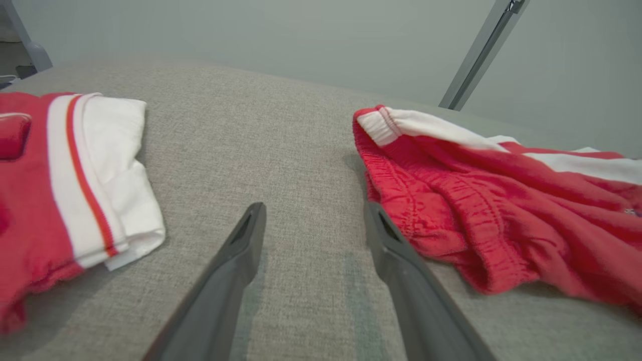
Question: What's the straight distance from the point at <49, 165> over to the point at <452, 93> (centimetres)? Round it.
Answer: 70 cm.

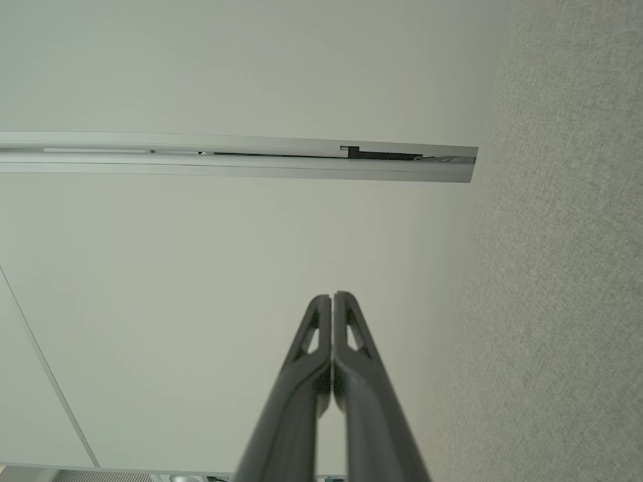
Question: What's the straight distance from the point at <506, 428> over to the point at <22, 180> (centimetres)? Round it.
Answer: 87 cm.

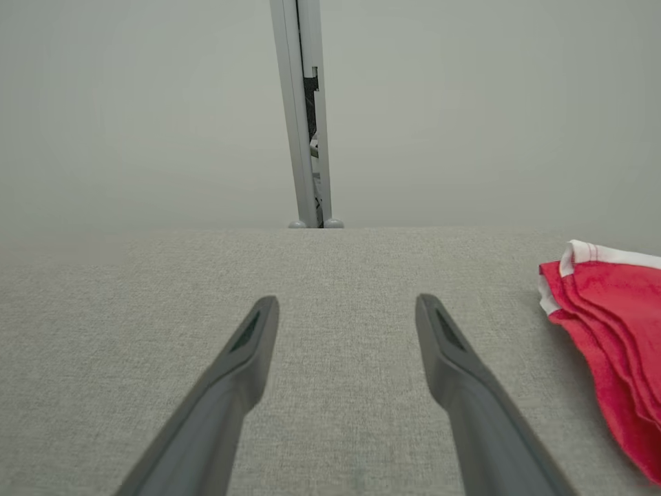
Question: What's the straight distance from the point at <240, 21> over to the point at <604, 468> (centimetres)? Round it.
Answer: 65 cm.

